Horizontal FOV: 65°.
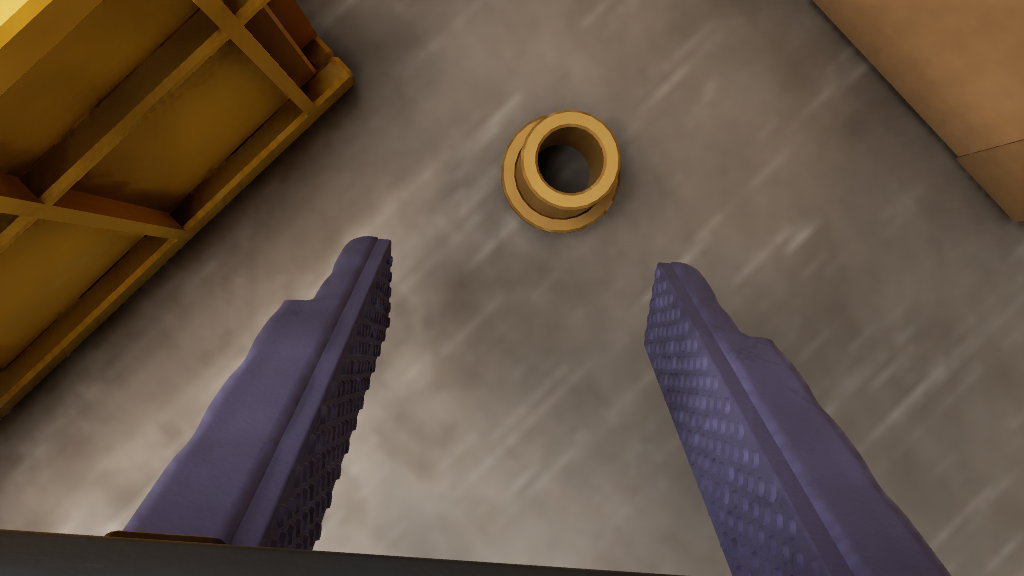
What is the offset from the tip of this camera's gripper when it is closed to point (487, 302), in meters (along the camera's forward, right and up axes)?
(0.060, -0.011, -0.004)

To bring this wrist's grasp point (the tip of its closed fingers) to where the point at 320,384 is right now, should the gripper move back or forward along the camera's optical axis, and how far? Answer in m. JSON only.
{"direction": "back", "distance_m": 0.079}

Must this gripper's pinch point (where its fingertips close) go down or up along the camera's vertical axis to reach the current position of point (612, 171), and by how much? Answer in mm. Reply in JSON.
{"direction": "up", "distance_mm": 36}

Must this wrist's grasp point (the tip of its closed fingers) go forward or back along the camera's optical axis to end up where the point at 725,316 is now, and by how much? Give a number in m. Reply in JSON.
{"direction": "back", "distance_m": 0.035}

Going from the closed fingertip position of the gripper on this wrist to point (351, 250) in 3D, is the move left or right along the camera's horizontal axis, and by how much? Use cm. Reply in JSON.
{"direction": "left", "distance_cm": 4.1}

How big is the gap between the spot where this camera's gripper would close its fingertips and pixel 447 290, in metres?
0.064

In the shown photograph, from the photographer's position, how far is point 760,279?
0.273 metres

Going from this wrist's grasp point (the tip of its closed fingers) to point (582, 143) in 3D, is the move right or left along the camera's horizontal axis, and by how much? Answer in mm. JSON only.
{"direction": "right", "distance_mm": 20}

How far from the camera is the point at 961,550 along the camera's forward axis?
10.87 inches

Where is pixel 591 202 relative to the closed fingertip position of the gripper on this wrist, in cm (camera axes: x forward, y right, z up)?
(3.0, 2.1, 2.7)

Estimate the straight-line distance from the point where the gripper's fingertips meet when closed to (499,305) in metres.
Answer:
0.061

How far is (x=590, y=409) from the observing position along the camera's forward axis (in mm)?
270

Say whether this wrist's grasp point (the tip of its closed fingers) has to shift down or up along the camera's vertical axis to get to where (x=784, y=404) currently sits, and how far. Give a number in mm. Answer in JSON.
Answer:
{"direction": "down", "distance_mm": 19}

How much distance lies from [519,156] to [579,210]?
0.083 ft

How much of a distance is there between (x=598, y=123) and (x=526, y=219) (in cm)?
4.3

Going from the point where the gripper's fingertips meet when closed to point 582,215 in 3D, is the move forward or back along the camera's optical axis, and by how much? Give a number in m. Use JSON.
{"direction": "forward", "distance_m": 0.058}

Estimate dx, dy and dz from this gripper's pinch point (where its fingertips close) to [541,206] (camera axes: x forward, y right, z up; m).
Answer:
(0.042, 0.007, 0.027)

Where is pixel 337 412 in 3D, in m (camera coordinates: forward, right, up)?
(0.136, -0.030, -0.021)

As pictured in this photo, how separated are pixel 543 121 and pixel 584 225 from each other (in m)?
0.043

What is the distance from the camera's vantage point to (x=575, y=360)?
0.270 meters
